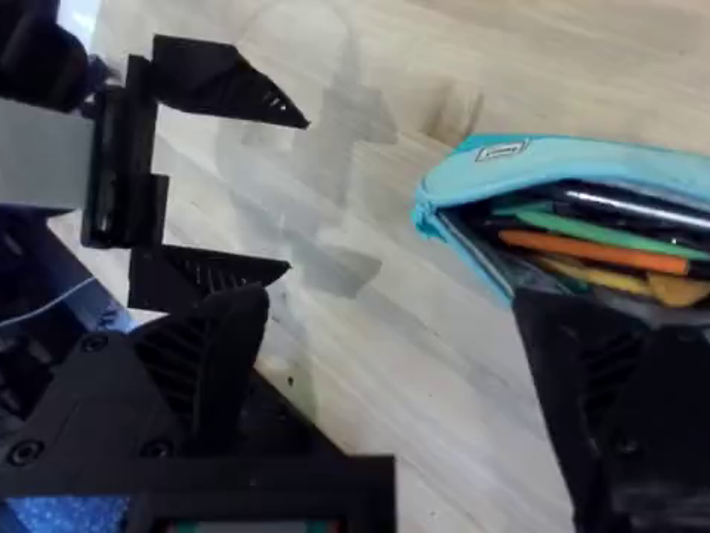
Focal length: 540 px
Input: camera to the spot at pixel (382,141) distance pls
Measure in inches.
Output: 18.2 inches
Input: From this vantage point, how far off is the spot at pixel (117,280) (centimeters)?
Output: 73.9 centimeters
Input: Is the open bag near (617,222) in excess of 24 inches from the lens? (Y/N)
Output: N
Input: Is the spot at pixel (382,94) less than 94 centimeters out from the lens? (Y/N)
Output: Y
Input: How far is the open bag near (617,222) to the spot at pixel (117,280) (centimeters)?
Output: 63.5 centimeters
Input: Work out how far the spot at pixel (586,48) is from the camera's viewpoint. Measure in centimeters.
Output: 35.4 centimeters
